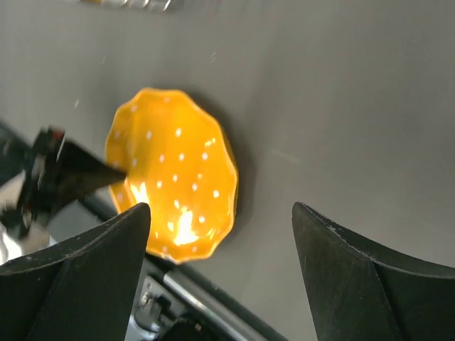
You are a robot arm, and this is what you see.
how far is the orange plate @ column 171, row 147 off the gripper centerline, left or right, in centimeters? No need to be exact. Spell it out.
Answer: Left: six centimetres.
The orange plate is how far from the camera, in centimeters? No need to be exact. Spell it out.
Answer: Thirty-one centimetres.
